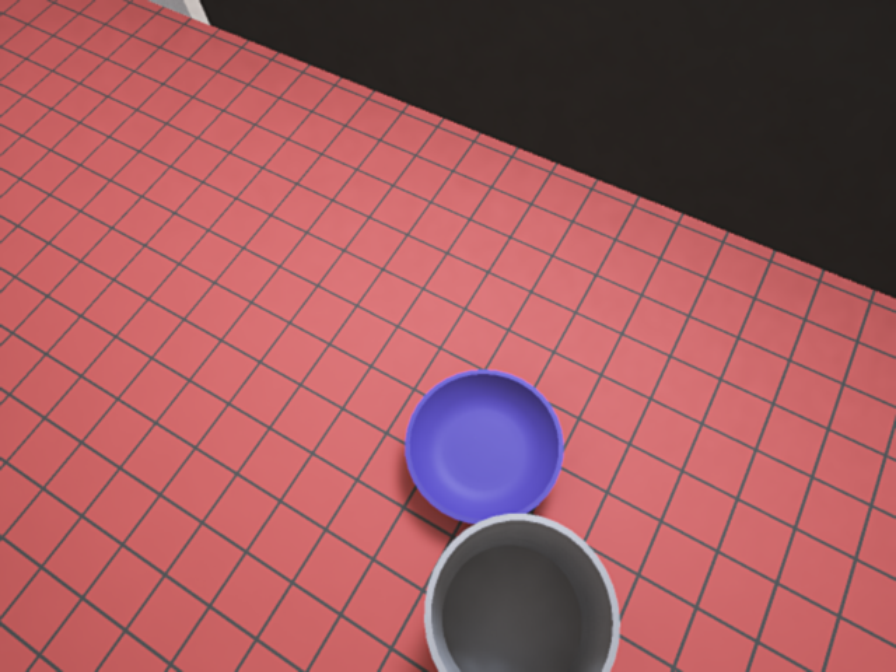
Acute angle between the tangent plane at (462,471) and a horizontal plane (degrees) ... 0
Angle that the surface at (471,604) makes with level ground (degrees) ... 0
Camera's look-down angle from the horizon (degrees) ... 64
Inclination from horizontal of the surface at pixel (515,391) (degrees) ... 46
